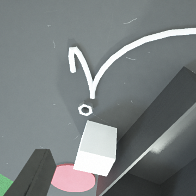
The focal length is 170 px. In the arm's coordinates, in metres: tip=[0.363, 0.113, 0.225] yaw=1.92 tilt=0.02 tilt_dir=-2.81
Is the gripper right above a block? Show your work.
Block: at (97, 149)
Spot straight below the gripper: (125, 59)
Offset right in the picture ≈ -0.042 m
Offset up in the picture ≈ -0.111 m
Picture right, in the arm's axes = (cos(yaw), sin(yaw)) = (cos(1.92), sin(1.92)) = (-0.342, 0.940)
Picture up, in the arm's axes = (-sin(yaw), cos(yaw)) = (-0.940, -0.342)
Move = offset right × picture right + offset up × picture up = -0.042 × (-0.342, 0.940) + (-0.111) × (-0.940, -0.342) = (0.119, -0.002) m
Goal = tip + move = (0.363, 0.113) + (0.119, -0.002) = (0.482, 0.111) m
Distance to move = √(0.119² + (-0.002)²) = 0.119 m
Lined up (within 0.02 m)? 0.119 ≥ 0.02, so no
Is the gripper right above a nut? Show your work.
Nut: at (84, 110)
Spot straight below the gripper: (125, 59)
Offset right in the picture ≈ -0.065 m
Offset up in the picture ≈ -0.081 m
Picture right, in the arm's axes = (cos(yaw), sin(yaw)) = (cos(1.92), sin(1.92)) = (-0.342, 0.940)
Picture up, in the arm's axes = (-sin(yaw), cos(yaw)) = (-0.940, -0.342)
Move = offset right × picture right + offset up × picture up = -0.065 × (-0.342, 0.940) + (-0.081) × (-0.940, -0.342) = (0.098, -0.033) m
Goal = tip + move = (0.363, 0.113) + (0.098, -0.033) = (0.461, 0.080) m
Distance to move = √(0.098² + (-0.033)²) = 0.103 m
Lined up (within 0.02 m)? 0.103 ≥ 0.02, so no
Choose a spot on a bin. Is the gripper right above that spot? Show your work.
Bin: at (187, 141)
Spot straight below the gripper: (125, 59)
Offset right in the picture ≈ 0.105 m
Offset up in the picture ≈ -0.152 m
Picture right, in the arm's axes = (cos(yaw), sin(yaw)) = (cos(1.92), sin(1.92)) = (-0.342, 0.940)
Picture up, in the arm's axes = (-sin(yaw), cos(yaw)) = (-0.940, -0.342)
Move = offset right × picture right + offset up × picture up = 0.105 × (-0.342, 0.940) + (-0.152) × (-0.940, -0.342) = (0.107, 0.151) m
Goal = tip + move = (0.363, 0.113) + (0.107, 0.151) = (0.470, 0.264) m
Distance to move = √(0.107² + 0.151²) = 0.185 m
Lined up (within 0.02 m)? 0.185 ≥ 0.02, so no
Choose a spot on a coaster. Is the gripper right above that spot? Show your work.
Coaster: at (72, 178)
Spot straight below the gripper: (125, 59)
Offset right in the picture ≈ -0.116 m
Offset up in the picture ≈ -0.260 m
Picture right, in the arm's axes = (cos(yaw), sin(yaw)) = (cos(1.92), sin(1.92)) = (-0.342, 0.940)
Picture up, in the arm's axes = (-sin(yaw), cos(yaw)) = (-0.940, -0.342)
Move = offset right × picture right + offset up × picture up = -0.116 × (-0.342, 0.940) + (-0.260) × (-0.940, -0.342) = (0.284, -0.020) m
Goal = tip + move = (0.363, 0.113) + (0.284, -0.020) = (0.647, 0.093) m
Distance to move = √(0.284² + (-0.020)²) = 0.285 m
Lined up (within 0.02 m)? 0.285 ≥ 0.02, so no
